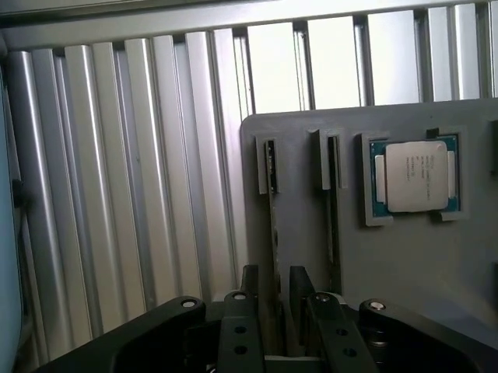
The processor chip is approximately 4 centimetres in width.
The photo places the processor chip at a depth of 18 centimetres.
